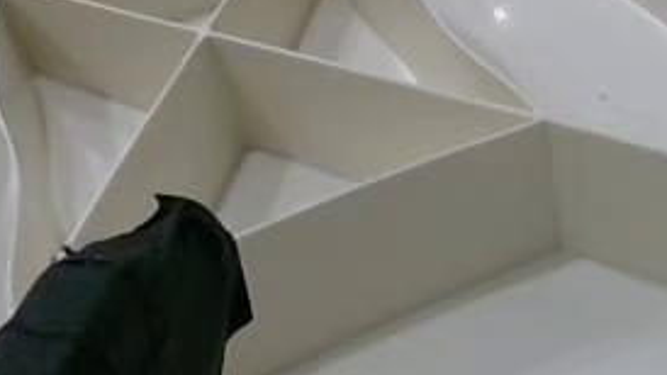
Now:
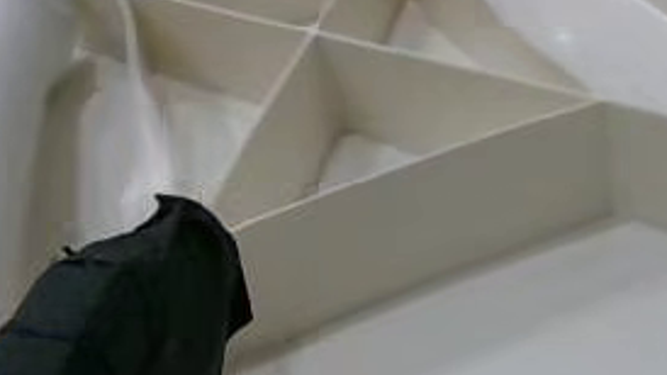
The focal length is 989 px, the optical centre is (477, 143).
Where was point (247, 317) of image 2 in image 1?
on the gripper
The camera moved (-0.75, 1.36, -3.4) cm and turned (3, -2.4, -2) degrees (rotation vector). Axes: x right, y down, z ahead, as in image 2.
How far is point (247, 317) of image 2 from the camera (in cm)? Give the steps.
Same point in image 1: it moves with the camera, so can't triangulate
Estimated depth: about 11.0 cm
